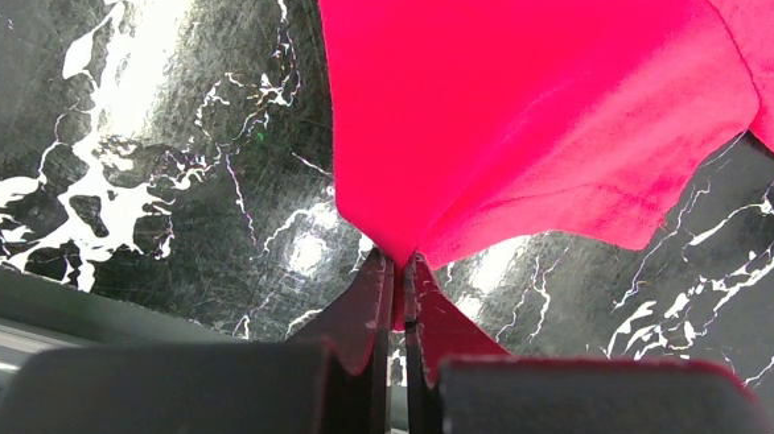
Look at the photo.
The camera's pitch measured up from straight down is 26°.
